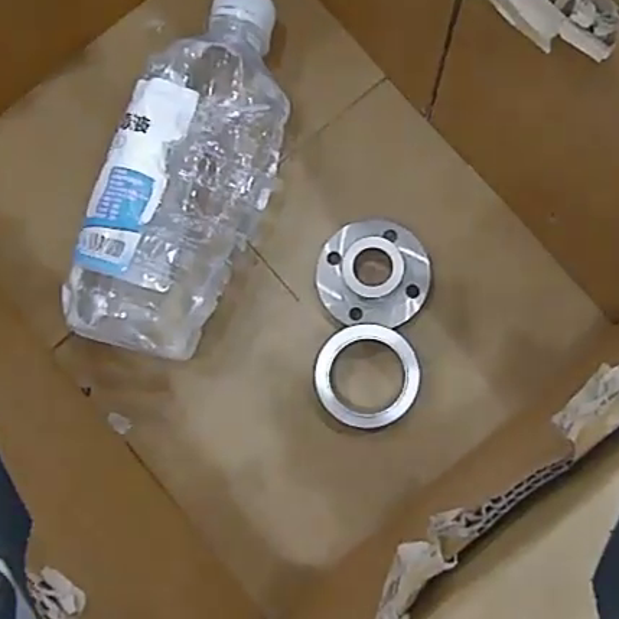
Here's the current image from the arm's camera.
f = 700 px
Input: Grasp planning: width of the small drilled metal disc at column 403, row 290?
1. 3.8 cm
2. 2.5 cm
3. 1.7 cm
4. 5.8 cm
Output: 4
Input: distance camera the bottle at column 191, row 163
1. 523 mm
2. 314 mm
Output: 2
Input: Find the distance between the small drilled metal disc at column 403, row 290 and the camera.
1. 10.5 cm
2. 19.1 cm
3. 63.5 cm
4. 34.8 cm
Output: 4
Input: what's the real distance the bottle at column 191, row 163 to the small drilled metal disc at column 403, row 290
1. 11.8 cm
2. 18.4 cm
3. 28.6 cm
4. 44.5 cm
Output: 1
